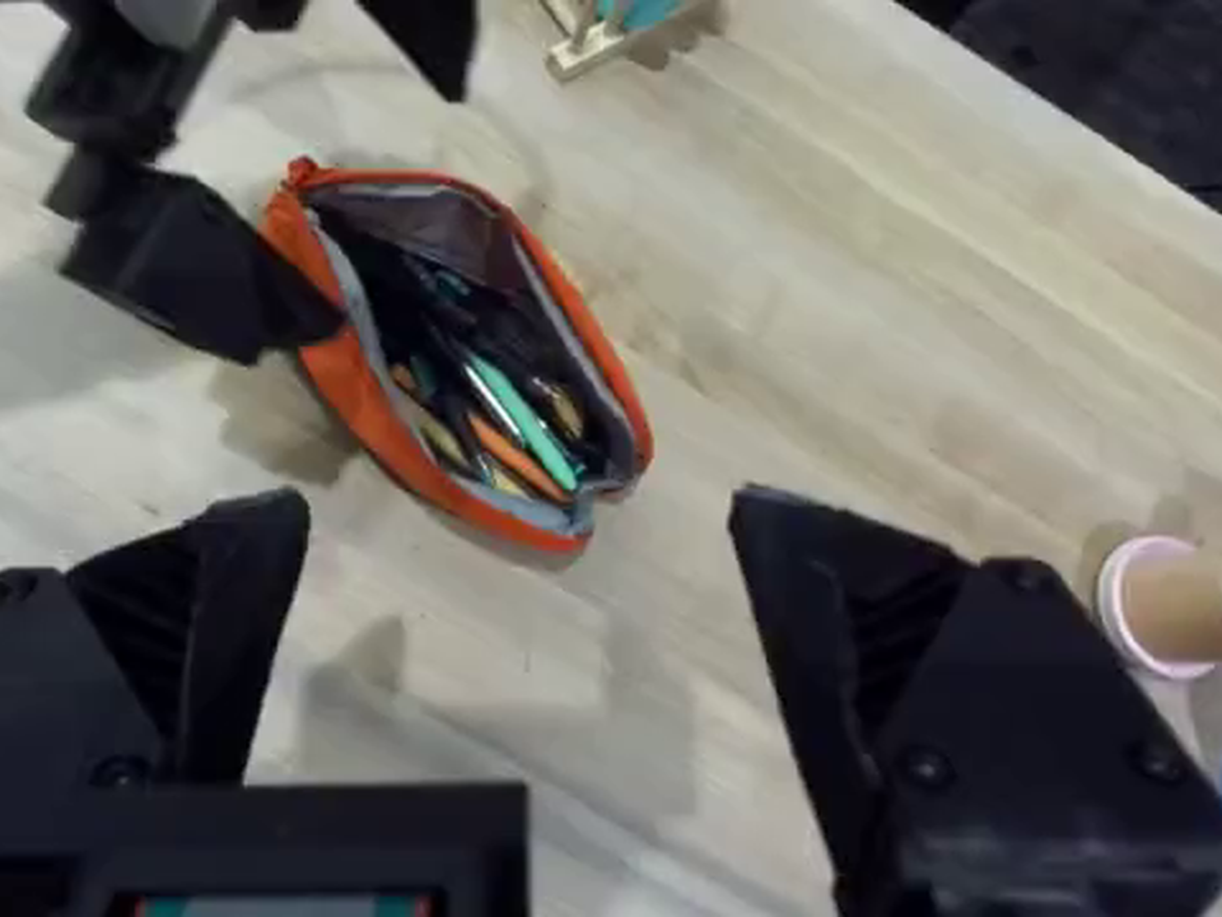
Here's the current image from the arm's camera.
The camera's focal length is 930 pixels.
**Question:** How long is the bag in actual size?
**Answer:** 213 millimeters

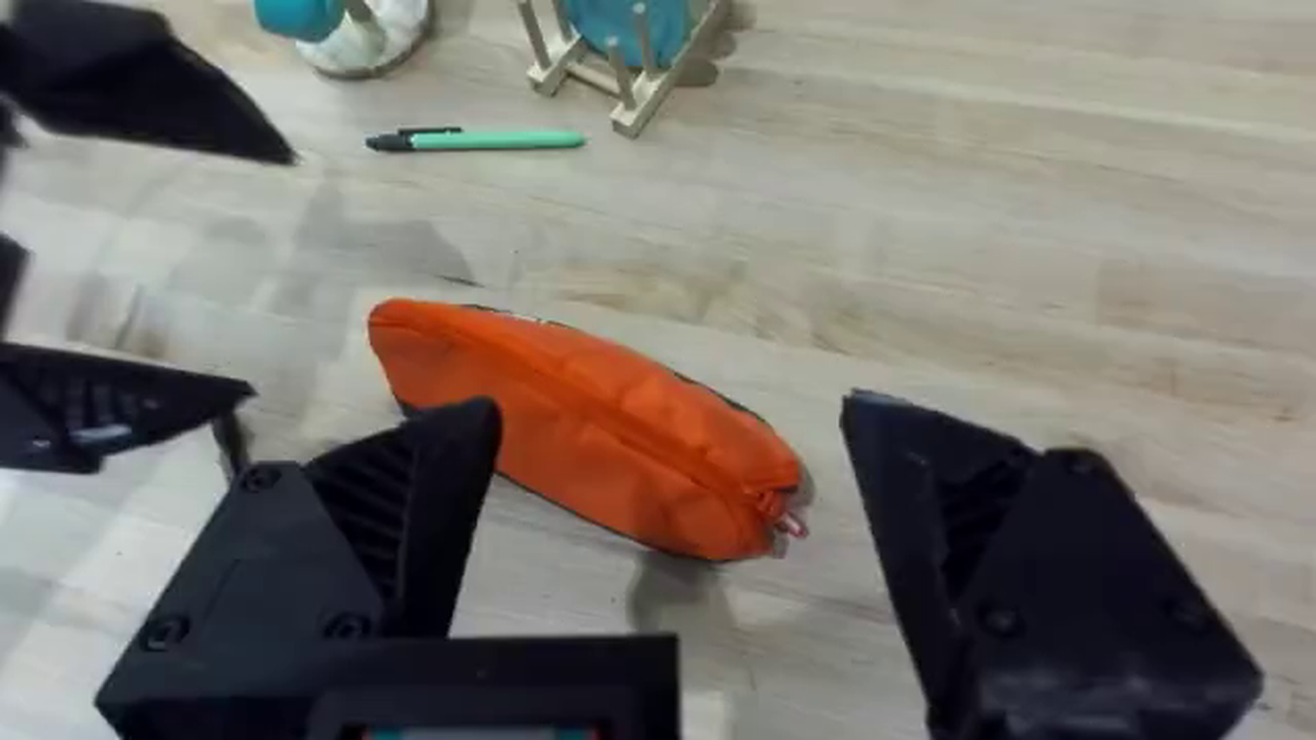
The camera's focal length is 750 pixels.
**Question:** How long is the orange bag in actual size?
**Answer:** 216 millimeters

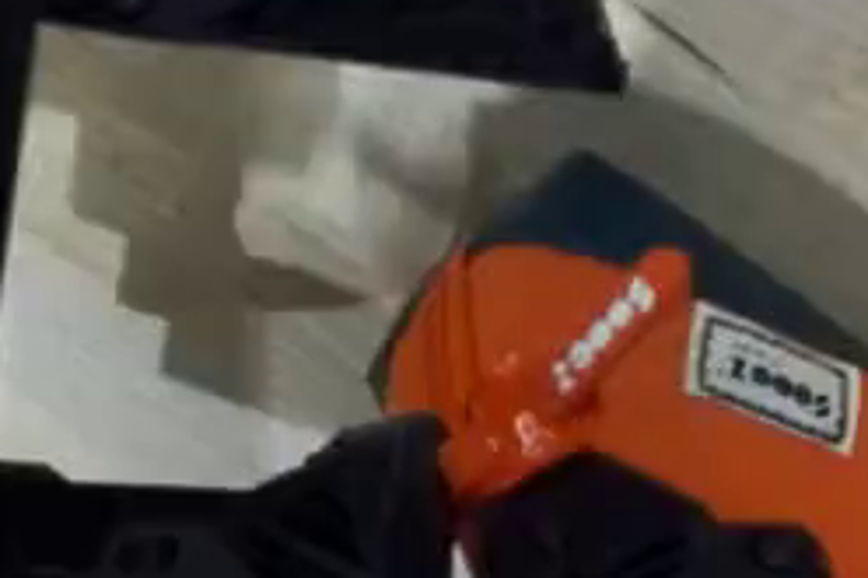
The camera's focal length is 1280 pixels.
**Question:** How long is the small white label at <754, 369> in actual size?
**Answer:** 32 millimeters

